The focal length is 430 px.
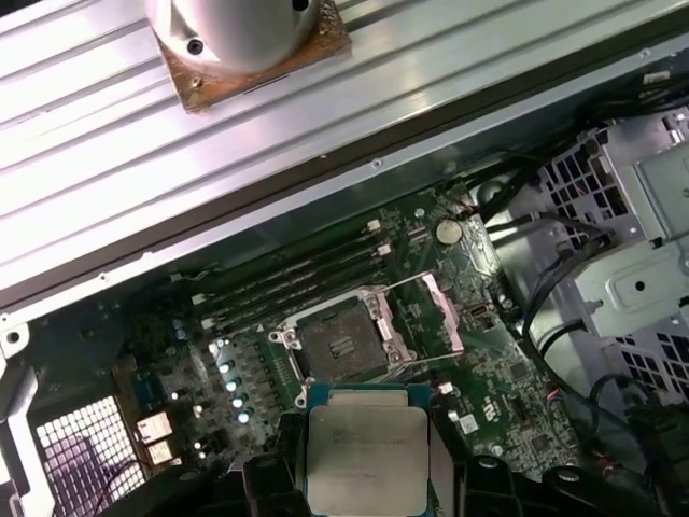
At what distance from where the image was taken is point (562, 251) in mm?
355

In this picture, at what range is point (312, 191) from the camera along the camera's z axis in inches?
7.78

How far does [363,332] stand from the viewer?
13.30 inches

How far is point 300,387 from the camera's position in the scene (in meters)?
0.337

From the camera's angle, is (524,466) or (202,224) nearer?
(202,224)

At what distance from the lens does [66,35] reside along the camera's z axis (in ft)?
1.262

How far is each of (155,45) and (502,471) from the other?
42.6 centimetres

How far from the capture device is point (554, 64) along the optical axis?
0.198m

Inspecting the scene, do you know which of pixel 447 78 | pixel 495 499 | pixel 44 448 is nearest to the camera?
pixel 495 499

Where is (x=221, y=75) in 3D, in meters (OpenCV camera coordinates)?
(-0.104, -0.160, 0.364)

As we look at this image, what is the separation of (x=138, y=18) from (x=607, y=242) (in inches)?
16.99

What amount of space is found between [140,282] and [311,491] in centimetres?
18.2

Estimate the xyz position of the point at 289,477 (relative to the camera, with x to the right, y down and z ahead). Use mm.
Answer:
(-13, 52, 102)

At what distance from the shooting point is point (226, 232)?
196mm

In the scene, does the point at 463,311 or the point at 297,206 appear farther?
the point at 463,311

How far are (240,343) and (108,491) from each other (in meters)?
0.128

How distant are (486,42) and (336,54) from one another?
13.3cm

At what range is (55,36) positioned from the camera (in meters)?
0.385

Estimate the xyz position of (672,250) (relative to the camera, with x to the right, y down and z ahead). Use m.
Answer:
(0.203, -0.008, 0.260)

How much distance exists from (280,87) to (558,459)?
385mm

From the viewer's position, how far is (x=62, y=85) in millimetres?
381

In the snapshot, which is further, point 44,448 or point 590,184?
point 590,184

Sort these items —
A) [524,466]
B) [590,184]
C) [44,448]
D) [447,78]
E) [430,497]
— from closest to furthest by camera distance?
1. [430,497]
2. [44,448]
3. [590,184]
4. [524,466]
5. [447,78]
